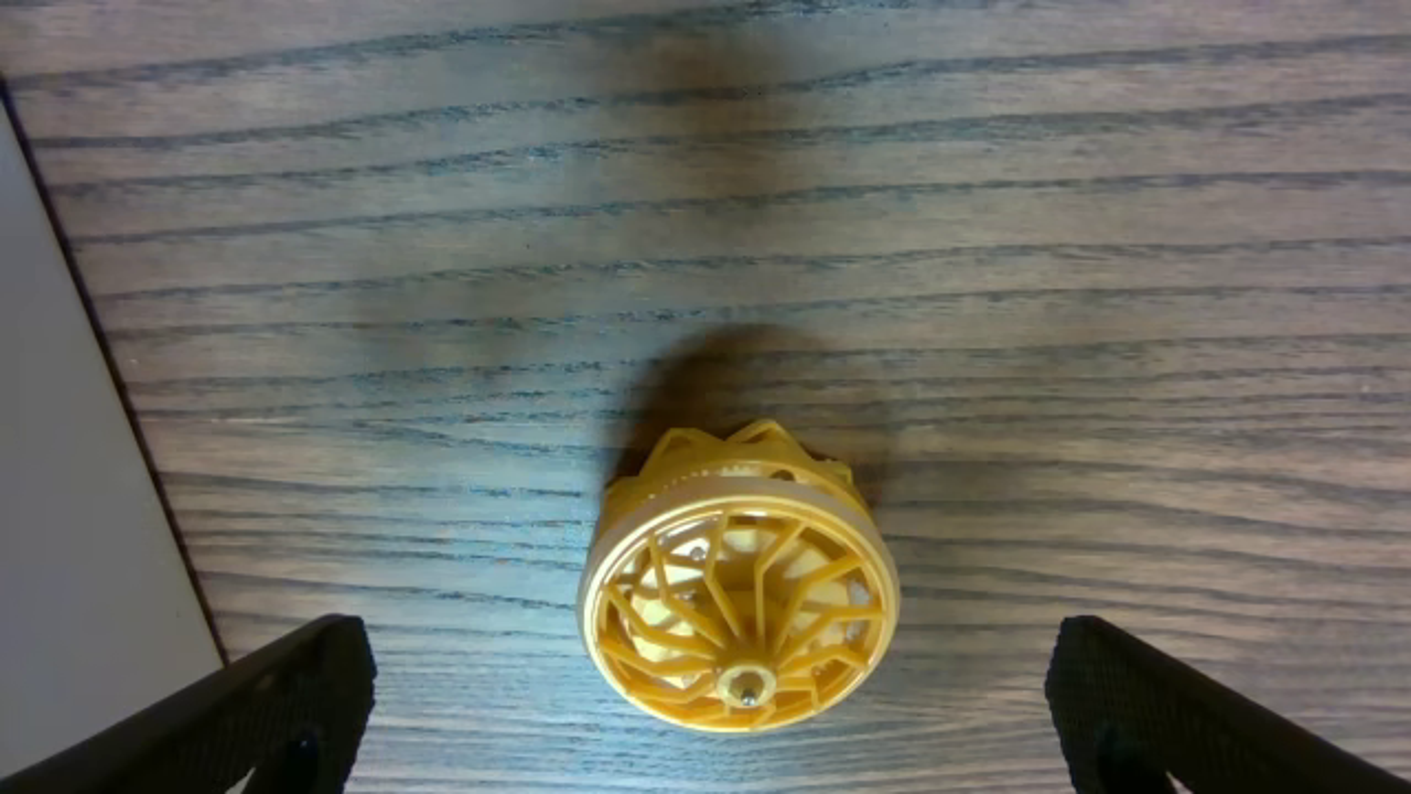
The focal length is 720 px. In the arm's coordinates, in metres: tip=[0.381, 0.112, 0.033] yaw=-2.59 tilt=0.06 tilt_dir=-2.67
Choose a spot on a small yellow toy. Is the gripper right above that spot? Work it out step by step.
Small yellow toy: pixel (737, 592)
Where the gripper would land: (693, 594)
Offset right in the image ≈ 0.007 m
Offset up in the image ≈ -0.001 m
Image right, in the arm's axes = (cos(yaw), sin(yaw)) = (cos(-2.59), sin(-2.59)) = (-0.852, -0.524)
Image up, in the arm's axes = (-sin(yaw), cos(yaw)) = (0.524, -0.852)
Move = offset right × image right + offset up × image up = 0.007 × (-0.852, -0.524) + (-0.001) × (0.524, -0.852) = (-0.006, -0.003) m
Goal = tip + move = (0.381, 0.112) + (-0.006, -0.003) = (0.375, 0.109) m
Distance to move = √((-0.006)² + (-0.003)²) = 0.007 m
Lined up (within 0.02 m)? 0.007 < 0.02, so yes
